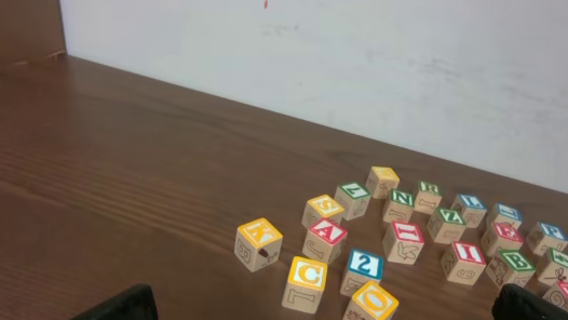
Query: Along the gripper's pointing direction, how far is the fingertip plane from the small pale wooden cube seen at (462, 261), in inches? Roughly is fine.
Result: Around 8 inches forward.
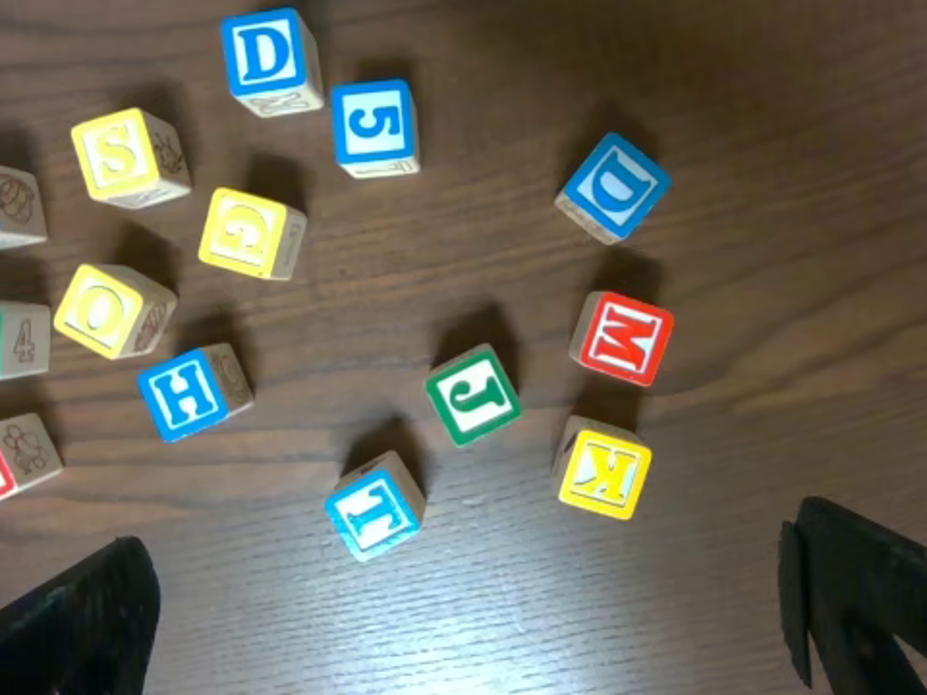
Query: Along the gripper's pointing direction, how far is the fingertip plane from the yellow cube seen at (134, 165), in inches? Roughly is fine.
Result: Around 7 inches forward.
